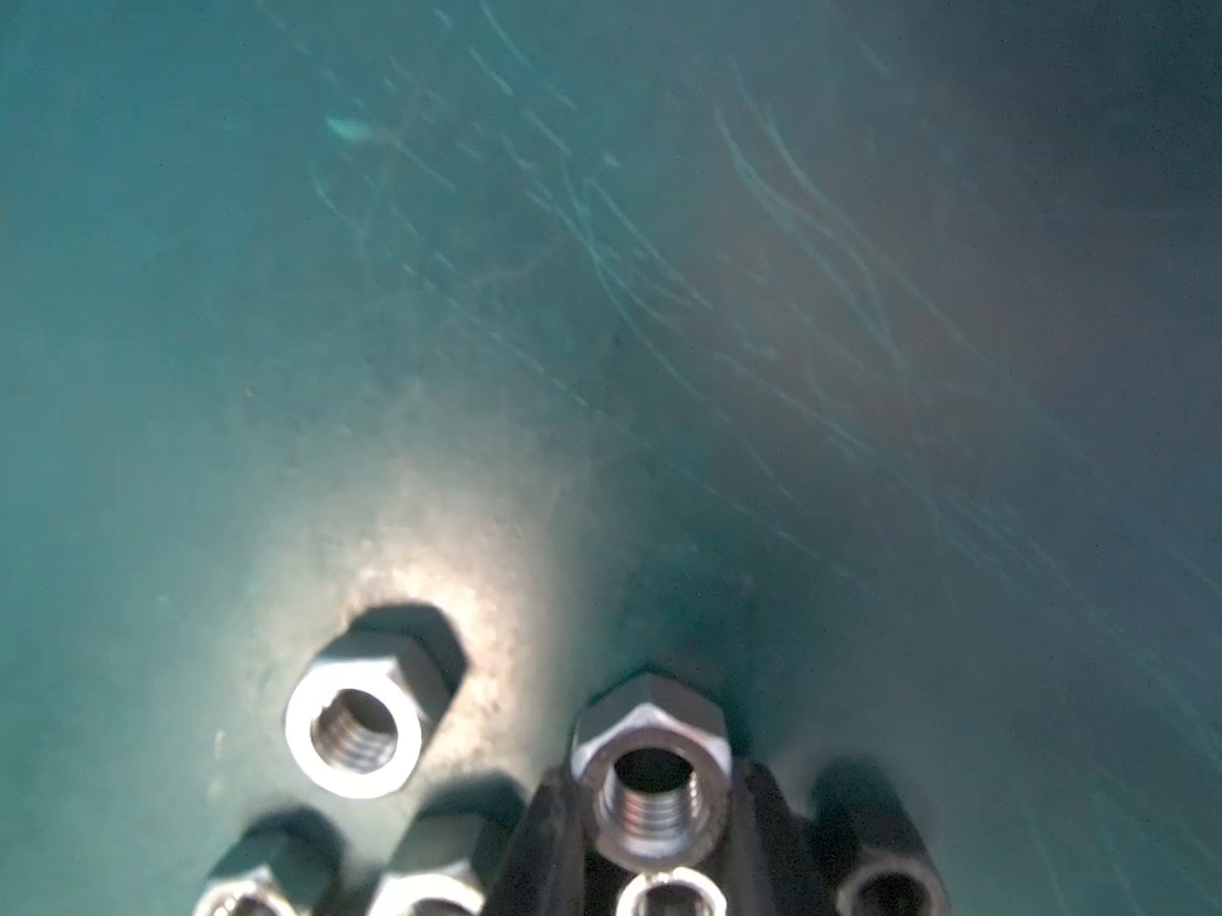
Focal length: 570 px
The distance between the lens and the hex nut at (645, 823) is 4 in.
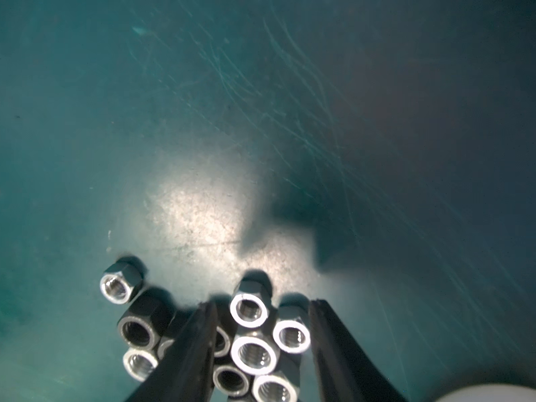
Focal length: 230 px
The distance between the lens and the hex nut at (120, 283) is 5 in.
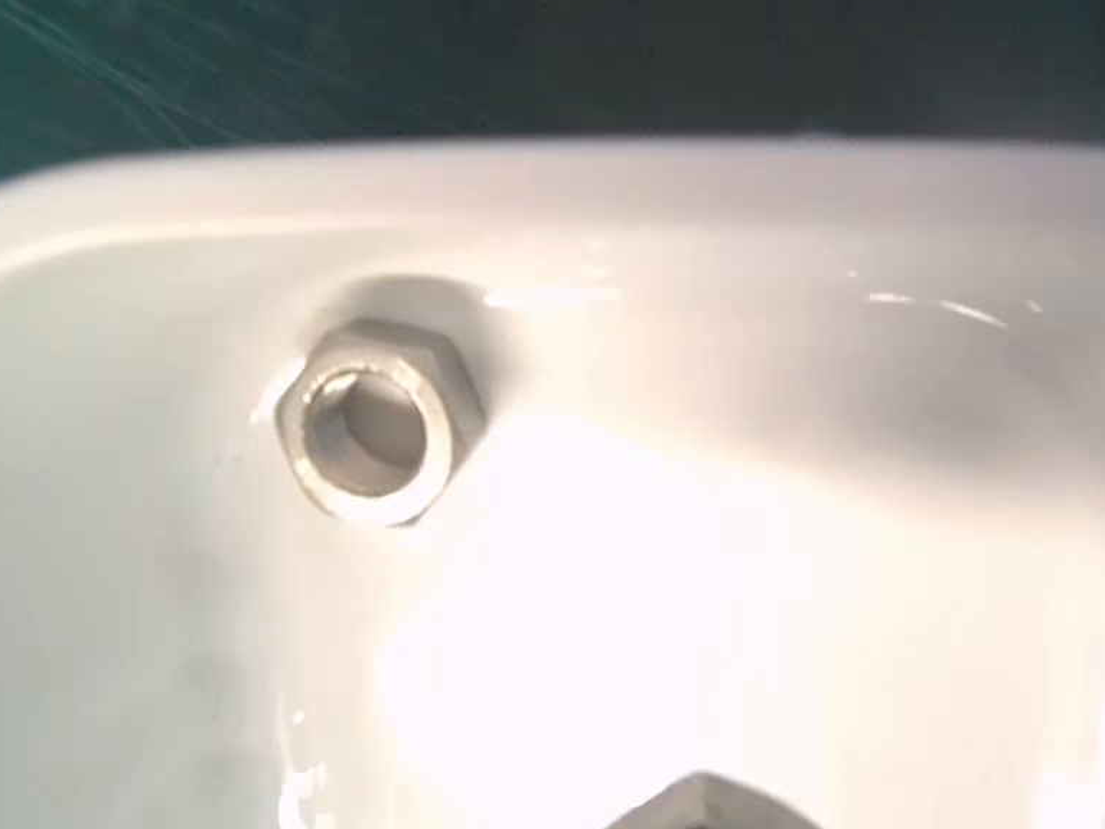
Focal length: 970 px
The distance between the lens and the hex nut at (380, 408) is 5 in.
